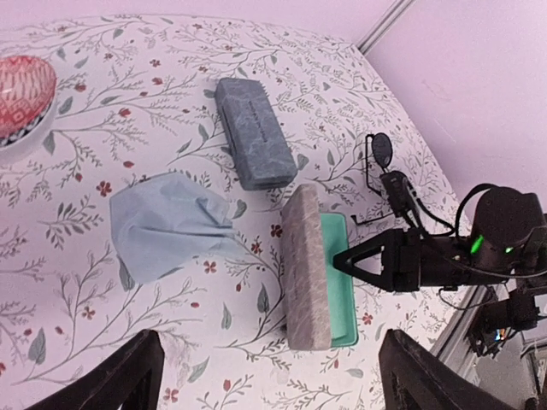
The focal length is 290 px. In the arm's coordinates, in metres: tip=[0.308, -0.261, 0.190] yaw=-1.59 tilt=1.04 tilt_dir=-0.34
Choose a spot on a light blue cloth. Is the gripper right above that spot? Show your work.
Light blue cloth: at (169, 221)
Spot straight below the gripper: (177, 345)
Gap right in the picture: about -0.022 m
Gap up in the picture: about 0.117 m
Picture right, in the arm's axes = (cos(yaw), sin(yaw)) = (cos(-1.59), sin(-1.59)) = (-0.019, -1.000)
Picture up, in the arm's axes = (-sin(yaw), cos(yaw)) = (1.000, -0.019)
Move = gap right * picture right + gap up * picture up = -0.022 * (-0.019, -1.000) + 0.117 * (1.000, -0.019) = (0.117, 0.020) m
Target = tip + move = (0.308, -0.261) + (0.117, 0.020) = (0.425, -0.241) m
Length of the move = sqrt(0.117^2 + 0.020^2) = 0.119 m
Lined up (within 0.02 m)? 0.119 >= 0.02, so no
